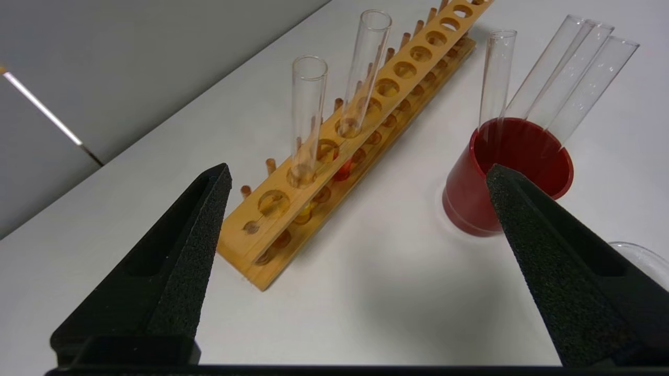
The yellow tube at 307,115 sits 18.7 centimetres from the camera.
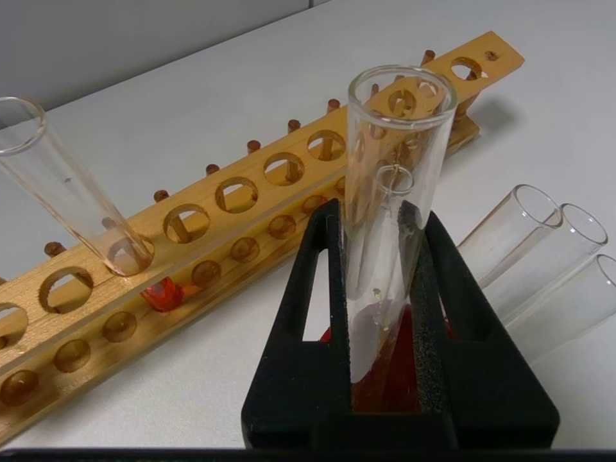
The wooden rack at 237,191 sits 23.1 centimetres from the camera.
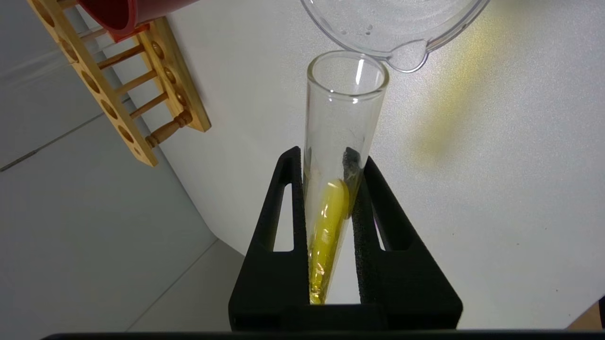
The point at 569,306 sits 21.1 centimetres from the camera.
